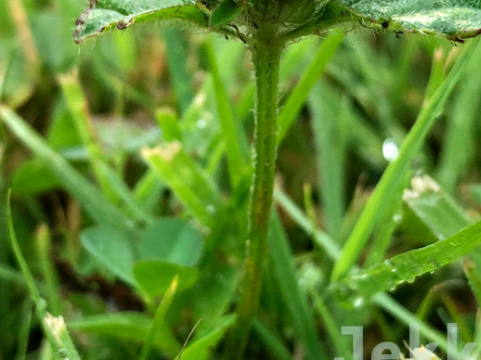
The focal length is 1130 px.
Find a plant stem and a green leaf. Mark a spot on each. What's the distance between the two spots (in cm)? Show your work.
Plant stem: pixel (260, 181), depth ≈ 12.2 cm
Green leaf: pixel (396, 174), depth ≈ 13.1 cm
Gap across the image ≈ 1.6 cm
Depth gap = 13.1 - 12.2 = 0.9 cm
Distance = sqrt(gap across the image^2 + depth gap^2) = sqrt(1.6^2 + 0.9^2) = 1.8 cm
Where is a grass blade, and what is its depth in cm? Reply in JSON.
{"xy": [433, 251], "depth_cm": 11.6}
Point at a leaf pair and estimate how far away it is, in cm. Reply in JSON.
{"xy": [338, 11], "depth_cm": 11.4}
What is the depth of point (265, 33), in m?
0.11
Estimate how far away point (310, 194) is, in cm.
15.7
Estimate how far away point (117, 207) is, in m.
0.14
